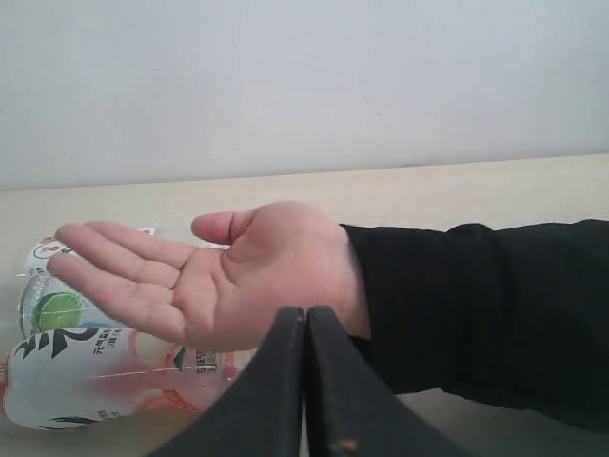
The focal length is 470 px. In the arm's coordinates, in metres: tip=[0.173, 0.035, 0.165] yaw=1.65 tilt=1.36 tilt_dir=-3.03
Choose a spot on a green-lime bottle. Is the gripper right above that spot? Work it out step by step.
Green-lime bottle: pixel (49, 308)
Where the gripper would land: below the picture
Error right in the picture ≈ -0.213 m
Error up in the picture ≈ 0.186 m
Picture right, in the arm's axes = (cos(yaw), sin(yaw)) = (cos(1.65), sin(1.65)) = (-0.079, 0.997)
Picture up, in the arm's axes = (-sin(yaw), cos(yaw)) = (-0.997, -0.079)
Move = error right × picture right + error up × picture up = -0.213 × (-0.079, 0.997) + 0.186 × (-0.997, -0.079) = (-0.169, -0.227) m
Goal = tip + move = (0.173, 0.035) + (-0.169, -0.227) = (0.004, -0.192) m
Distance to move = √((-0.169)² + (-0.227)²) = 0.283 m
Lined up (within 0.02 m)? 0.283 ≥ 0.02, so no
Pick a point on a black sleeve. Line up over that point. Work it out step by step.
Black sleeve: pixel (475, 305)
Where the gripper would land: below the picture
Error right in the picture ≈ 0.071 m
Error up in the picture ≈ 0.070 m
Picture right, in the arm's axes = (cos(yaw), sin(yaw)) = (cos(1.65), sin(1.65)) = (-0.079, 0.997)
Picture up, in the arm's axes = (-sin(yaw), cos(yaw)) = (-0.997, -0.079)
Move = error right × picture right + error up × picture up = 0.071 × (-0.079, 0.997) + 0.070 × (-0.997, -0.079) = (-0.075, 0.065) m
Goal = tip + move = (0.173, 0.035) + (-0.075, 0.065) = (0.098, 0.100) m
Distance to move = √((-0.075)² + 0.065²) = 0.099 m
Lined up before moving (within 0.02 m)? 0.099 ≥ 0.02, so no
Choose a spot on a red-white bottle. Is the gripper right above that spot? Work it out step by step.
Red-white bottle: pixel (87, 380)
Where the gripper would land: below the picture
Error right in the picture ≈ -0.156 m
Error up in the picture ≈ 0.118 m
Picture right, in the arm's axes = (cos(yaw), sin(yaw)) = (cos(1.65), sin(1.65)) = (-0.079, 0.997)
Picture up, in the arm's axes = (-sin(yaw), cos(yaw)) = (-0.997, -0.079)
Move = error right × picture right + error up × picture up = -0.156 × (-0.079, 0.997) + 0.118 × (-0.997, -0.079) = (-0.105, -0.165) m
Goal = tip + move = (0.173, 0.035) + (-0.105, -0.165) = (0.068, -0.130) m
Distance to move = √((-0.105)² + (-0.165)²) = 0.196 m
Lined up (within 0.02 m)? 0.196 ≥ 0.02, so no
